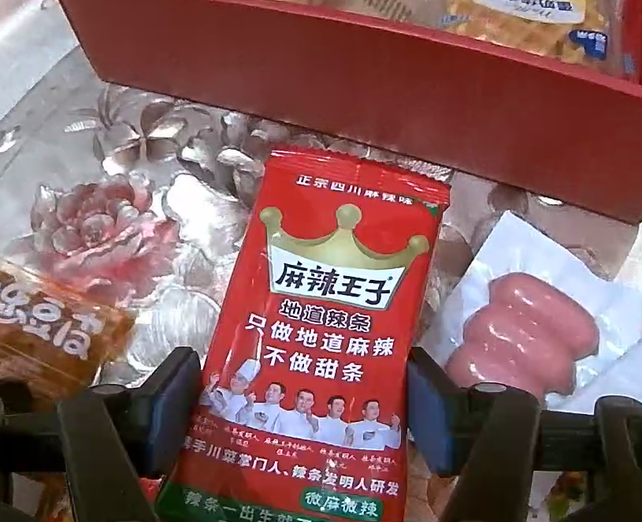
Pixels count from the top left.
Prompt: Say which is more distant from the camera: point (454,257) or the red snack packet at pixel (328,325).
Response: point (454,257)

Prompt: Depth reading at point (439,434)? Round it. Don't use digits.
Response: eleven centimetres

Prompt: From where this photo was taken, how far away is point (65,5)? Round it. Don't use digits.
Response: twenty-four centimetres

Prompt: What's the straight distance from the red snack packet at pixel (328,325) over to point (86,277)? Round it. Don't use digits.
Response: fourteen centimetres

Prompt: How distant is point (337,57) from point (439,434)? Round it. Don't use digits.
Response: fifteen centimetres

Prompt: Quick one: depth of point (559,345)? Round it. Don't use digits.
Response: nineteen centimetres

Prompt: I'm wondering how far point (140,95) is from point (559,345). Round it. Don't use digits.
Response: twenty-three centimetres

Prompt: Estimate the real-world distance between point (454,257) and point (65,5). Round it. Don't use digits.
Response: twenty-one centimetres

